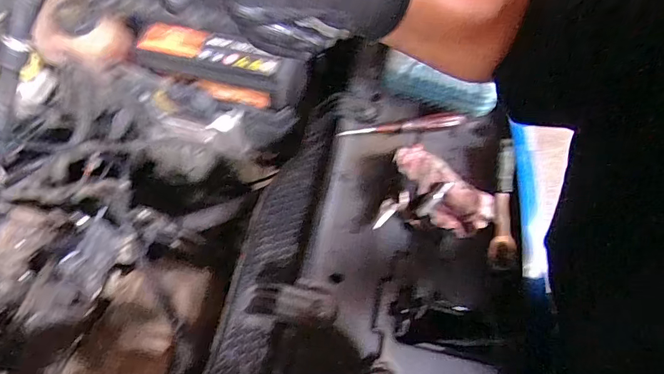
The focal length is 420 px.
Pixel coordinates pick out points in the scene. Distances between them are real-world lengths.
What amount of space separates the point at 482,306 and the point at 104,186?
0.60 m

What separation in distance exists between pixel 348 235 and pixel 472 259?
16.8 cm

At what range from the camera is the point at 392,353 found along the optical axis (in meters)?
0.51

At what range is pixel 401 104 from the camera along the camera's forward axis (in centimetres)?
66.6

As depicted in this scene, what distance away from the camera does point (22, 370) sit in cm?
61.3

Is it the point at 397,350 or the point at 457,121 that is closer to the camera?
the point at 397,350

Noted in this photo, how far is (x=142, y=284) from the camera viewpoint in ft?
2.05

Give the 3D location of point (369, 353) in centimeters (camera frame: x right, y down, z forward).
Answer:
(4.5, 19.7, 49.7)

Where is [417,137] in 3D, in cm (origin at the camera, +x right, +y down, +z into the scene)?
(13.3, -7.6, 64.9)

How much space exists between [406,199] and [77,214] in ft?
1.57

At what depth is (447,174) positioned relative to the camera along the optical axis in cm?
59.2

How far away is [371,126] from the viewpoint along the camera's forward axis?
24.69 inches

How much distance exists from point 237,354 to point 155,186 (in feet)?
1.95

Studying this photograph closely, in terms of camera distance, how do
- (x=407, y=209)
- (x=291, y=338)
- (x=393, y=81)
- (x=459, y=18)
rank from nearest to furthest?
(x=459, y=18) < (x=291, y=338) < (x=407, y=209) < (x=393, y=81)

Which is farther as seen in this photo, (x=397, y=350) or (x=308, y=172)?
(x=308, y=172)

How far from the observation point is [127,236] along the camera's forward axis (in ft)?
2.10

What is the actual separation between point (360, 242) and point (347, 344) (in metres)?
0.13

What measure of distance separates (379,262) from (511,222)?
19.0cm

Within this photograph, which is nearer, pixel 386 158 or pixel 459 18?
pixel 459 18

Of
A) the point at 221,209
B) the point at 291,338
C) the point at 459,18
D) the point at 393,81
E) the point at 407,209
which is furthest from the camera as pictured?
the point at 221,209

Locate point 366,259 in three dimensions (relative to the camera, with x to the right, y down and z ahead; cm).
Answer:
(4.5, 9.5, 55.0)

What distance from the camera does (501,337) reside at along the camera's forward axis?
20.40 inches

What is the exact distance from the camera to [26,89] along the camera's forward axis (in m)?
0.69
